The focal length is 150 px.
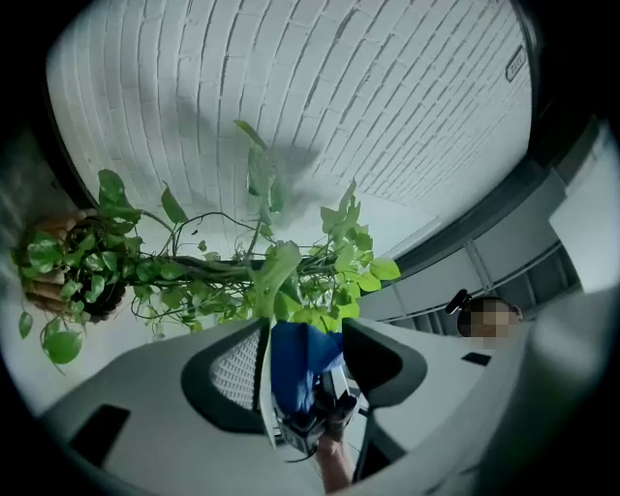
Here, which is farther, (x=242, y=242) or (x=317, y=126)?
(x=242, y=242)

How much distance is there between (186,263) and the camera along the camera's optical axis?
414 mm

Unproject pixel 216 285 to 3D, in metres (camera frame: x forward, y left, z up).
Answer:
(0.457, 0.323, -0.134)

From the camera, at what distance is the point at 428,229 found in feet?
4.56

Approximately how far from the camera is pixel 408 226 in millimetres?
1328

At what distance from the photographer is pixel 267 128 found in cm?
40.7

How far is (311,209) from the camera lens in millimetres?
826

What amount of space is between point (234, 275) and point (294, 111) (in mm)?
584

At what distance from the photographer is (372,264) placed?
2.430 feet

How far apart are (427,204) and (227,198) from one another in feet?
4.90

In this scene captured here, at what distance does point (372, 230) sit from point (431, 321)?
215.4 centimetres

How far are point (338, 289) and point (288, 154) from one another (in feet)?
1.99

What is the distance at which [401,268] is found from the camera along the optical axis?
248.5cm

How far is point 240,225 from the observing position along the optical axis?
2.662 ft

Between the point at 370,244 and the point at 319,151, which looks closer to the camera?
the point at 319,151

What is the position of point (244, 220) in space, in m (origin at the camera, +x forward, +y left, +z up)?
(0.786, 0.363, 0.154)
